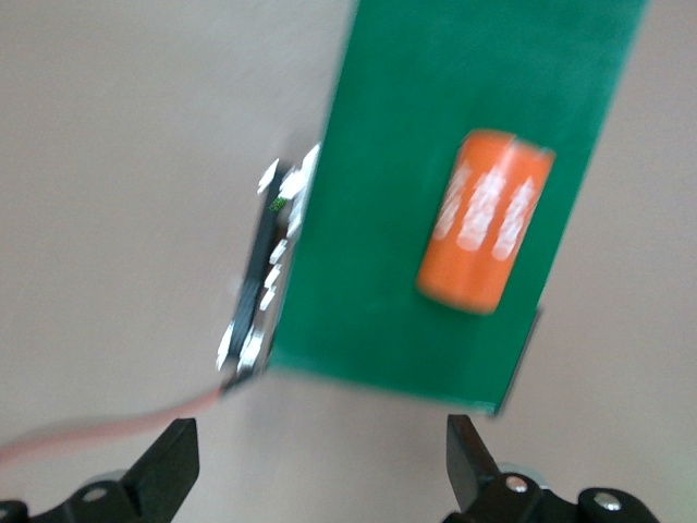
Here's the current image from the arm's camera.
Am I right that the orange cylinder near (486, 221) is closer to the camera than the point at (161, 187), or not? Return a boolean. True
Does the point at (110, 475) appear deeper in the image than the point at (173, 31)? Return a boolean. True
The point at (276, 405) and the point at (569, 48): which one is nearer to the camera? The point at (569, 48).
